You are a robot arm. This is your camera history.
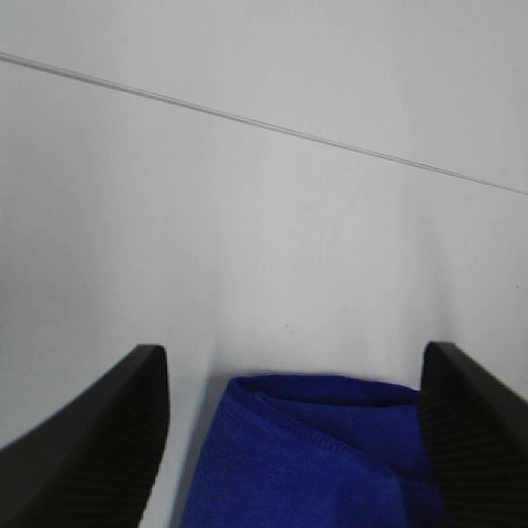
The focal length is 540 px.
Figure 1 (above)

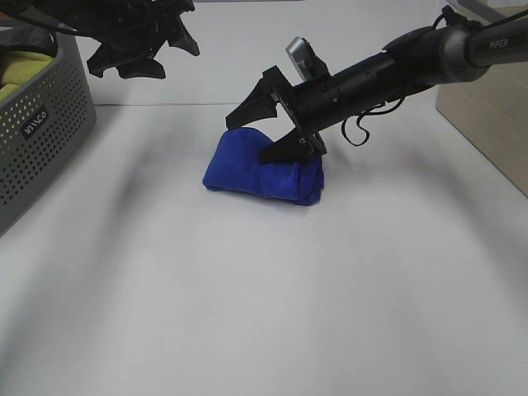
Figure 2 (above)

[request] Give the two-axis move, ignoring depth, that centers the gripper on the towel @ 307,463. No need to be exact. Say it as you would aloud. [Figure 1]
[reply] Right by one centimetre, down by twelve centimetres.
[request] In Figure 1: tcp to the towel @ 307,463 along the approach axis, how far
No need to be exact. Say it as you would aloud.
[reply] Ten centimetres.
